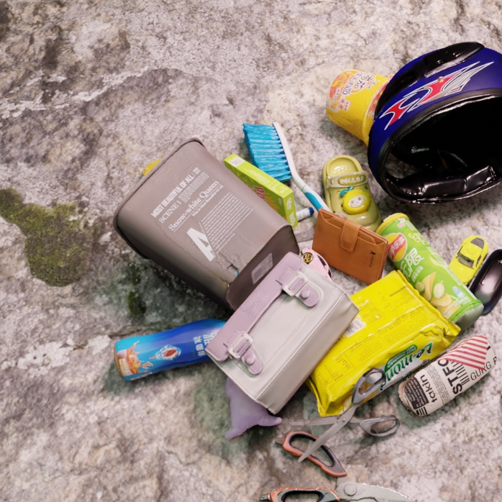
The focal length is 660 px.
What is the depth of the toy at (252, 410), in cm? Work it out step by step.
Edges: (229, 378), (229, 438)
Real span across the view ≈ 9.2 cm
Span in the image = 438 - 378 = 60 px
Distance from the camera = focal length · real span / span in the image = 660 · 9.2 / 60 = 101.2 cm
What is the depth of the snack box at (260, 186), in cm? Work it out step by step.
Edges: (225, 157), (297, 224)
Real span across the view ≈ 17.3 cm
Span in the image = √((297 - 225)² + (224 - 157)²) = 98 px
Distance from the camera = focal length · real span / span in the image = 660 · 17.3 / 98 = 116.5 cm
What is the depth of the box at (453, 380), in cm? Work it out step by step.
Edges: (403, 405), (491, 346)
Real span across the view ≈ 16.2 cm
Span in the image = √((491 - 403)² + (405 - 346)²) = 106 px
Distance from the camera = focal length · real span / span in the image = 660 · 16.2 / 106 = 100.9 cm
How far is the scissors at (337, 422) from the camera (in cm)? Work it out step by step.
Edges: (293, 454), (399, 423)
Real span across the view ≈ 15.7 cm
Span in the image = √((399 - 293)² + (454 - 423)²) = 110 px
Distance from the camera = focal length · real span / span in the image = 660 · 15.7 / 110 = 94.2 cm
